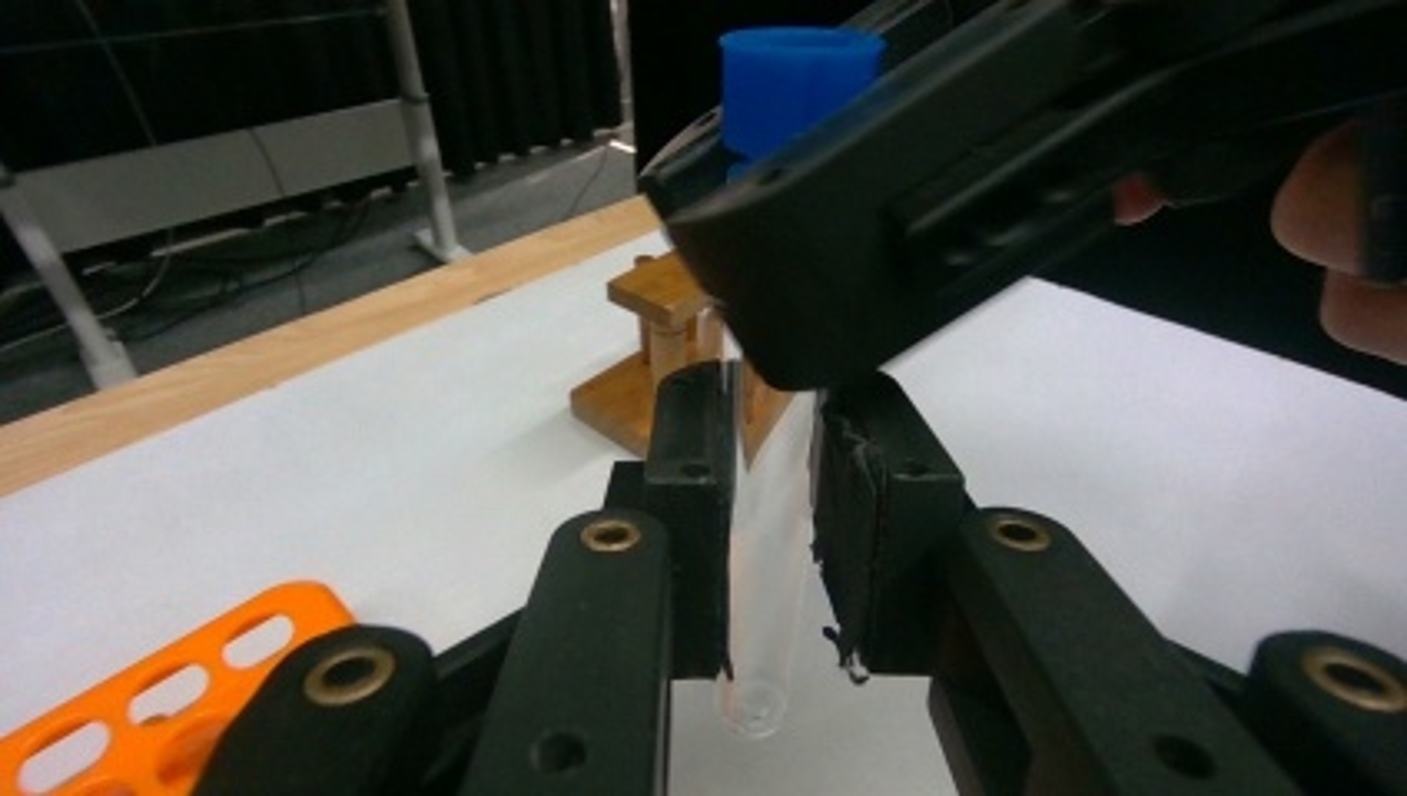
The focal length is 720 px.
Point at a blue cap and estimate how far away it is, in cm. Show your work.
Location: (798, 71)
Endpoints: (726, 94), (866, 89)
Apparent size = sqrt((866 - 726)^2 + (94 - 89)^2) = 140 px
Real size ≈ 1.3 cm
Depth = focal length * real size / apparent size = 720 * 1.3 / 140 = 6.7 cm
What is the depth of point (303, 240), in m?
1.92
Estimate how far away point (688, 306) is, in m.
0.28
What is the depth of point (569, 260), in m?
0.54
